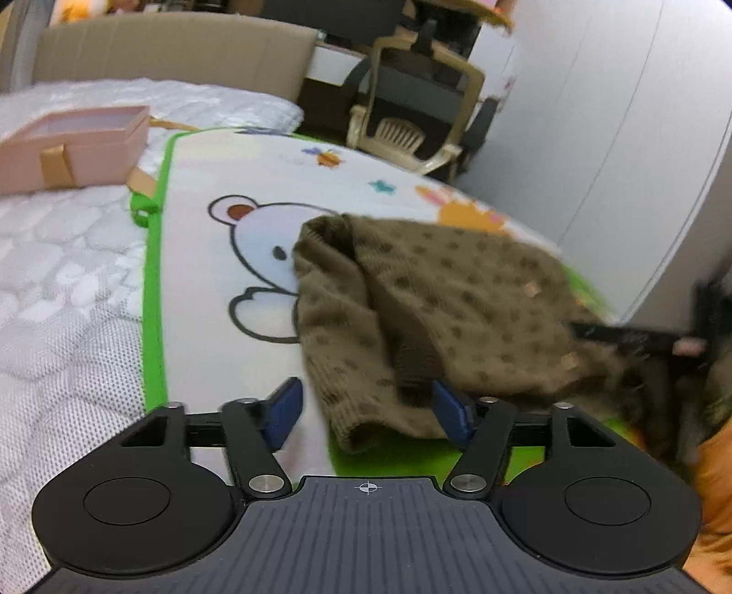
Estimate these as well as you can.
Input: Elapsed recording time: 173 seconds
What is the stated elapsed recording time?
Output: The stated elapsed recording time is 173 seconds.
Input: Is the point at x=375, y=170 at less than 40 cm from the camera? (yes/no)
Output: no
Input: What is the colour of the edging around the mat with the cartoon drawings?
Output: The edging of the mat is green.
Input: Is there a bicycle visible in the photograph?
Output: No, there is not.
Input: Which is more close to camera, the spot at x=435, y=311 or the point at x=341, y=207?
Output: the spot at x=435, y=311
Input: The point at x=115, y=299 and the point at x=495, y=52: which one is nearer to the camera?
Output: the point at x=115, y=299
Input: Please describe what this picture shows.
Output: The picture shows a dark gripper in front of a piece of folded fabric lying on a mat with cartoon designs, with a quilted surface to the left and a chair in the background.
